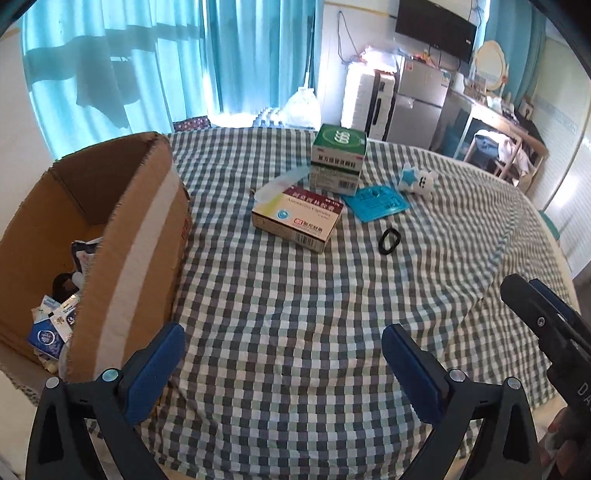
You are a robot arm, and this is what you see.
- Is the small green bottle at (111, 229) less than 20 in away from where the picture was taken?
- I can't tell, because I don't see any small green bottle.
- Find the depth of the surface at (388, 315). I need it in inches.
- The distance between the camera and the surface at (388, 315) comes out to 10.2 in.
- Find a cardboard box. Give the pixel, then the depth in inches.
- (136, 239), 6.5 in
